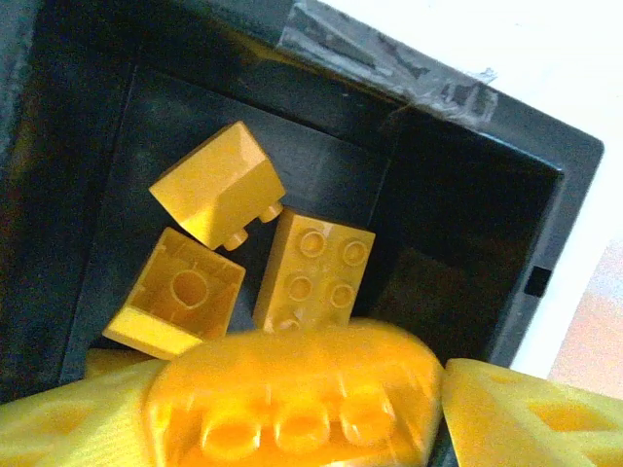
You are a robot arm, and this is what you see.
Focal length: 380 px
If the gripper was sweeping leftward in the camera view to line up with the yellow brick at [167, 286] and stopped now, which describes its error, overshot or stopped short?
Stopped short.

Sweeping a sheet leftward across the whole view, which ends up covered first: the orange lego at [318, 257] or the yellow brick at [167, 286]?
The orange lego.

